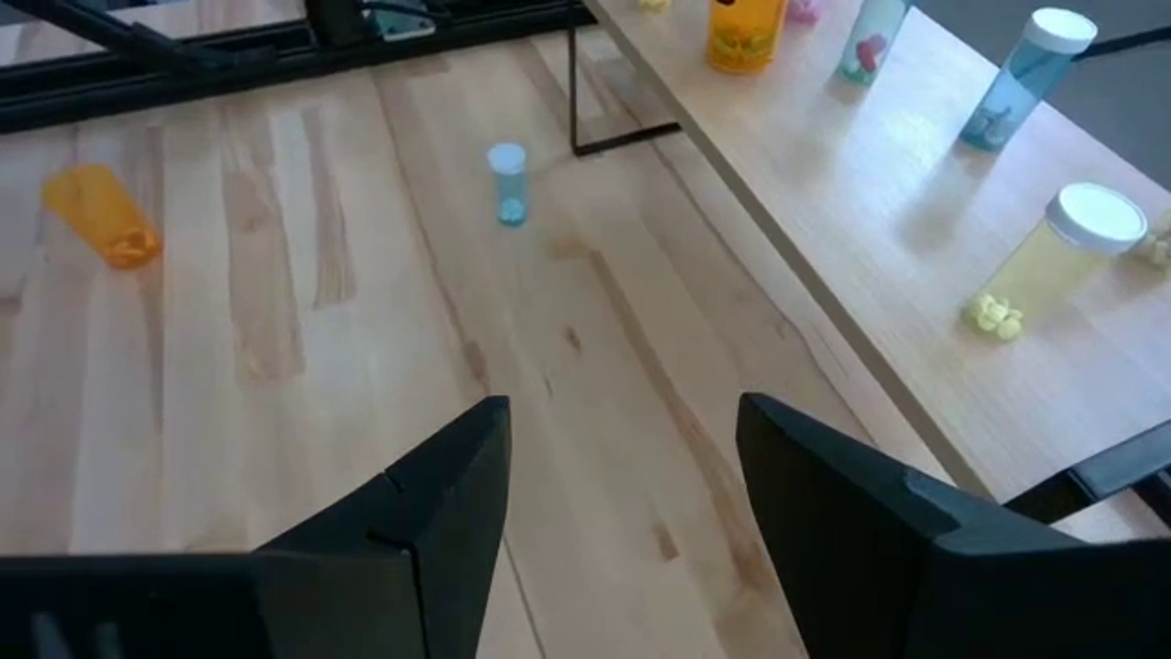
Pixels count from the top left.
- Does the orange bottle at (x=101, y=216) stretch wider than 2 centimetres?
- Yes.
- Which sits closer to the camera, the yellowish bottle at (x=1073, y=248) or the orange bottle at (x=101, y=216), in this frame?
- The yellowish bottle.
